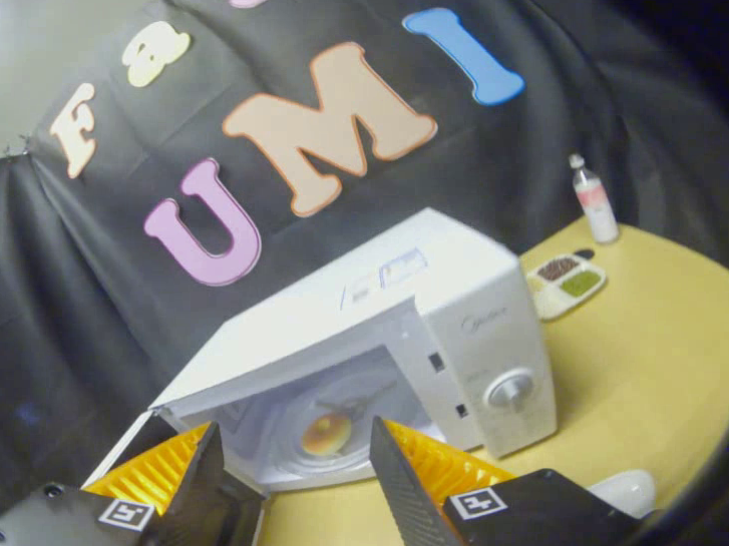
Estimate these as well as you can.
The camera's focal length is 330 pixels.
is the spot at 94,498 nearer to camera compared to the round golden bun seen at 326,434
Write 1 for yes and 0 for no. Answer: 1
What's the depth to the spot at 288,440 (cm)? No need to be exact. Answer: 43
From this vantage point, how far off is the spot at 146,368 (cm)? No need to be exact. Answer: 76
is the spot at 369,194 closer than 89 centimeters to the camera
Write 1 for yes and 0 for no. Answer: 1
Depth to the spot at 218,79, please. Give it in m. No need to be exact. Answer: 0.53
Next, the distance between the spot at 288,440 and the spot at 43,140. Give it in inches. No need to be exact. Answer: 48
